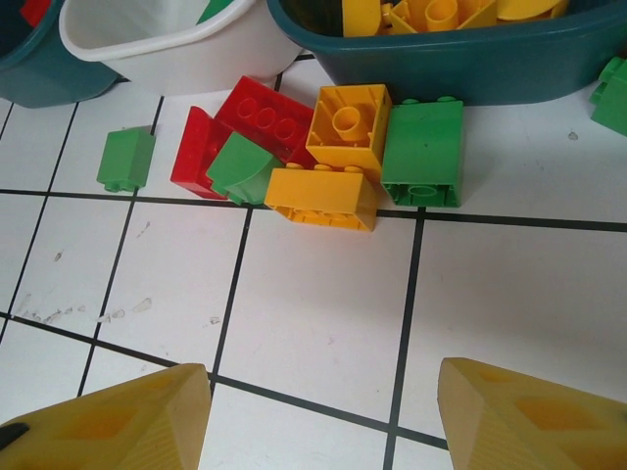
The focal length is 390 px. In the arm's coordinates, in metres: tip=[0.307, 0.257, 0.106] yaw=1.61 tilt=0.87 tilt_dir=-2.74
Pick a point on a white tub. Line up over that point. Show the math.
White tub: at (168, 50)
Spot straight below the gripper: (402, 375)
Gap right in the picture: about -0.098 m
Gap up in the picture: about 0.169 m
Picture right, in the arm's axes = (cos(yaw), sin(yaw)) = (cos(1.61), sin(1.61)) = (-0.039, 0.999)
Picture up, in the arm's axes = (-sin(yaw), cos(yaw)) = (-0.999, -0.039)
Move = gap right * picture right + gap up * picture up = -0.098 * (-0.039, 0.999) + 0.169 * (-0.999, -0.039) = (-0.165, -0.104) m
Goal = tip + move = (0.307, 0.257) + (-0.165, -0.104) = (0.142, 0.153) m
Length of the move = sqrt((-0.165)^2 + (-0.104)^2) = 0.195 m
Lined up before the move (within 0.02 m)? 0.195 >= 0.02, so no
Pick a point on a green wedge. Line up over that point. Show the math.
Green wedge: at (240, 166)
Spot straight below the gripper: (402, 375)
Gap right in the picture: about -0.067 m
Gap up in the picture: about 0.104 m
Picture right, in the arm's axes = (cos(yaw), sin(yaw)) = (cos(1.61), sin(1.61)) = (-0.039, 0.999)
Picture up, in the arm's axes = (-sin(yaw), cos(yaw)) = (-0.999, -0.039)
Move = gap right * picture right + gap up * picture up = -0.067 * (-0.039, 0.999) + 0.104 * (-0.999, -0.039) = (-0.101, -0.071) m
Goal = tip + move = (0.307, 0.257) + (-0.101, -0.071) = (0.206, 0.186) m
Length of the move = sqrt((-0.101)^2 + (-0.071)^2) = 0.123 m
Lined up before the move (within 0.02 m)? 0.123 >= 0.02, so no
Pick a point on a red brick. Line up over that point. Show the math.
Red brick: at (260, 117)
Spot straight below the gripper: (402, 375)
Gap right in the picture: about -0.062 m
Gap up in the picture: about 0.138 m
Picture right, in the arm's axes = (cos(yaw), sin(yaw)) = (cos(1.61), sin(1.61)) = (-0.039, 0.999)
Picture up, in the arm's axes = (-sin(yaw), cos(yaw)) = (-0.999, -0.039)
Move = gap right * picture right + gap up * picture up = -0.062 * (-0.039, 0.999) + 0.138 * (-0.999, -0.039) = (-0.135, -0.067) m
Goal = tip + move = (0.307, 0.257) + (-0.135, -0.067) = (0.172, 0.190) m
Length of the move = sqrt((-0.135)^2 + (-0.067)^2) = 0.151 m
Lined up before the move (within 0.02 m)? 0.151 >= 0.02, so no
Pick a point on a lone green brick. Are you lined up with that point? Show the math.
Lone green brick: at (128, 158)
Spot straight below the gripper: (402, 375)
Gap right in the picture: about -0.168 m
Gap up in the picture: about 0.141 m
Picture right, in the arm's axes = (cos(yaw), sin(yaw)) = (cos(1.61), sin(1.61)) = (-0.039, 0.999)
Picture up, in the arm's axes = (-sin(yaw), cos(yaw)) = (-0.999, -0.039)
Move = gap right * picture right + gap up * picture up = -0.168 * (-0.039, 0.999) + 0.141 * (-0.999, -0.039) = (-0.134, -0.173) m
Goal = tip + move = (0.307, 0.257) + (-0.134, -0.173) = (0.173, 0.084) m
Length of the move = sqrt((-0.134)^2 + (-0.173)^2) = 0.219 m
Lined up (within 0.02 m)? 0.219 >= 0.02, so no
